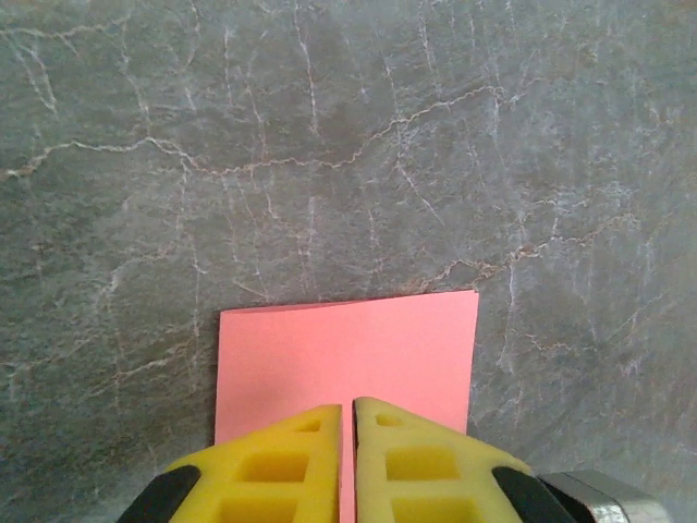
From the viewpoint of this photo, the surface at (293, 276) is 11 centimeters away.
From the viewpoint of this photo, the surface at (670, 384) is 31 centimeters away.
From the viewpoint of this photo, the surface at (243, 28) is 10 centimeters away.
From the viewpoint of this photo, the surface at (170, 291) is 9 centimeters away.
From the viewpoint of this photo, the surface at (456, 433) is 7 centimeters away.
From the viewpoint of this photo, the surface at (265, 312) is 10 centimeters away.
